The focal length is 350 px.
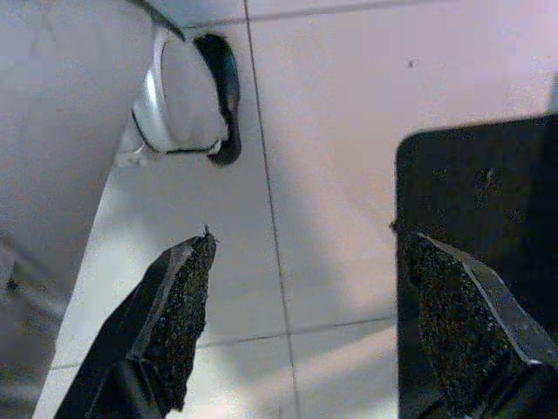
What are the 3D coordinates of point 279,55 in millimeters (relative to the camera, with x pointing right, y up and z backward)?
(0, 238, -560)

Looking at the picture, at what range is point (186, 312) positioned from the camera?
86mm

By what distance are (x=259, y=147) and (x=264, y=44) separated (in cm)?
16.2

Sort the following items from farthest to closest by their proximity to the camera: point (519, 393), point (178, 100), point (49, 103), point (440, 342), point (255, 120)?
point (255, 120) > point (178, 100) > point (49, 103) > point (440, 342) > point (519, 393)

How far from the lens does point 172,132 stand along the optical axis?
21.7 cm

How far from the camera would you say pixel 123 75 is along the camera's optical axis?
162mm

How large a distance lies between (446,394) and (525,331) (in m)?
0.026

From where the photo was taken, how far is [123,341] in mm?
68

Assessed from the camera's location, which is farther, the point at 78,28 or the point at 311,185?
the point at 311,185

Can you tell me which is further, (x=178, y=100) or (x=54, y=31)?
(x=178, y=100)

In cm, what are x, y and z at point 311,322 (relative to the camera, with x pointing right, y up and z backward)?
(6.9, -24.8, -74.9)

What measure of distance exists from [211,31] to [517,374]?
581 millimetres

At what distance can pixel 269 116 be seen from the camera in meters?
0.588

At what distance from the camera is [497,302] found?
0.075 meters

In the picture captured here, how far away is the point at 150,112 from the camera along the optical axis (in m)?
0.201

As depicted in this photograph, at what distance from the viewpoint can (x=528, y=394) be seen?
0.066 metres

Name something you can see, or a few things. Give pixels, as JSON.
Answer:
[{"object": "floor", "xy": [331, 175]}]
